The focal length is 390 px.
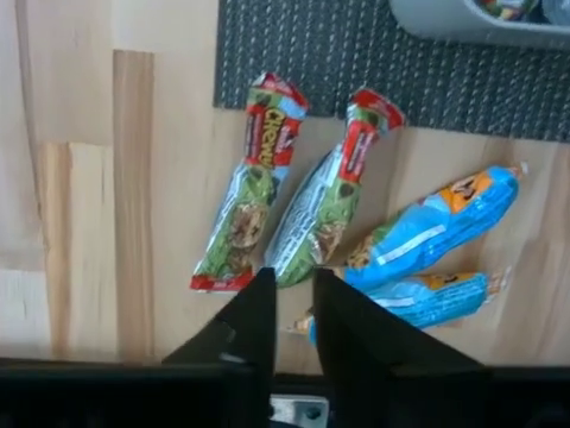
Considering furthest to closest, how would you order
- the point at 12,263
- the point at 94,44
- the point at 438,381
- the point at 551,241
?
1. the point at 551,241
2. the point at 12,263
3. the point at 94,44
4. the point at 438,381

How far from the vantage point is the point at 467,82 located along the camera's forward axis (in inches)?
8.86

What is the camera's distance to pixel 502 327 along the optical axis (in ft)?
0.918

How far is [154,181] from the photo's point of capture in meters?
0.223

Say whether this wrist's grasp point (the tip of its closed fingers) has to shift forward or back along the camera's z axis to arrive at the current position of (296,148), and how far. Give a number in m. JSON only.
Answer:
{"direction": "forward", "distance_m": 0.117}

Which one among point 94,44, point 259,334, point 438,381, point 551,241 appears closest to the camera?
point 438,381

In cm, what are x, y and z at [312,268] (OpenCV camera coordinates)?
(1.6, 3.1, 22.2)

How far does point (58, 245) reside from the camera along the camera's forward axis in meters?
0.228

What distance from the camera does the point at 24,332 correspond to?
0.243 m

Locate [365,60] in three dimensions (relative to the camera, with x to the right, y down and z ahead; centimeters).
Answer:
(4.4, -8.5, 21.6)

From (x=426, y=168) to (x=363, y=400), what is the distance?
19.5 cm

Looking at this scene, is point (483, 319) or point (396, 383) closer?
point (396, 383)

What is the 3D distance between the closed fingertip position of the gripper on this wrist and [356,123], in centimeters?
11.5

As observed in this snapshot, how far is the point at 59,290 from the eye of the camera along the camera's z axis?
0.237m

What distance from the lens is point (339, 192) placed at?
0.681ft

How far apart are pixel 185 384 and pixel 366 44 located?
216 mm

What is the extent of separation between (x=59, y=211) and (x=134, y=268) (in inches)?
2.22

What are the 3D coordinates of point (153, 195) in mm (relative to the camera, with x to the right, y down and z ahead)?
(-79, -11, 226)

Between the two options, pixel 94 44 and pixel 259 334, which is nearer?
pixel 259 334

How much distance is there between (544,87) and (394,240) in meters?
0.123

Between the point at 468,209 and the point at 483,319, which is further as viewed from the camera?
the point at 483,319

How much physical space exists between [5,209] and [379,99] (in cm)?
22.5

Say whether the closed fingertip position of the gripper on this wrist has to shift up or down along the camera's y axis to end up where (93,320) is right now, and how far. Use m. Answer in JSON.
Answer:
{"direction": "down", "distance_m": 0.051}

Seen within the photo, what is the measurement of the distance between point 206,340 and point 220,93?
0.572 feet

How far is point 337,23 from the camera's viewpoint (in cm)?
20.9

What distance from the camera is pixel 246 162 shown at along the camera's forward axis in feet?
0.665

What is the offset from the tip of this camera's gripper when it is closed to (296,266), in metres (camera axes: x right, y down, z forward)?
(0.003, 0.010, 0.111)
